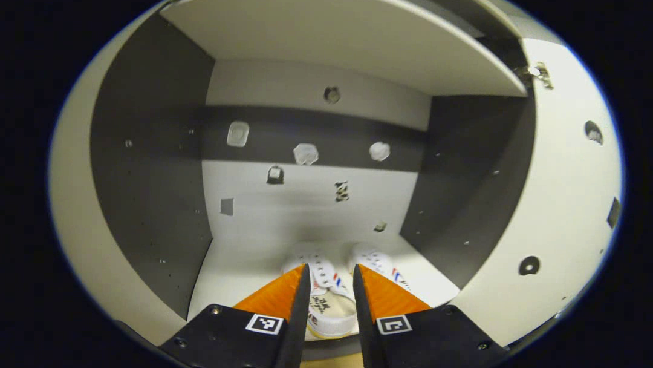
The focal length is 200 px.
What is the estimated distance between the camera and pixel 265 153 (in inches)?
13.70

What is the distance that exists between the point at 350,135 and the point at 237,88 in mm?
245

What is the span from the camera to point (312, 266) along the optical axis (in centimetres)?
30.9

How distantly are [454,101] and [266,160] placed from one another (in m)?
0.424

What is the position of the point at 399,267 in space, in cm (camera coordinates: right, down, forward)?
(15.2, 20.1, 35.2)

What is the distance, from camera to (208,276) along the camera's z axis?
26.0 cm

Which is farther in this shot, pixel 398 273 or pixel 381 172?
pixel 381 172

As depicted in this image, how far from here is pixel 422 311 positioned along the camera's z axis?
68 mm

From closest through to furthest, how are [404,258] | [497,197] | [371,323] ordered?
[371,323]
[497,197]
[404,258]

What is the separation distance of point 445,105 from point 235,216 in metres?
0.550

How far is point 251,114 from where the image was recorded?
0.313 meters

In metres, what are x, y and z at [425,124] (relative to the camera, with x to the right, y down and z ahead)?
(0.231, -0.157, 0.390)

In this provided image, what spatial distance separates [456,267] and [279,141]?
460 millimetres

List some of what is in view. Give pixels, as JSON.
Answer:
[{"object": "shoe cabinet", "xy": [146, 163]}]

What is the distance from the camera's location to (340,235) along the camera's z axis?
0.456 m

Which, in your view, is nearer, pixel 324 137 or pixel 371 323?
pixel 371 323

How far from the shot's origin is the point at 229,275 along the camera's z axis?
278 millimetres

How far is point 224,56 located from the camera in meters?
0.241
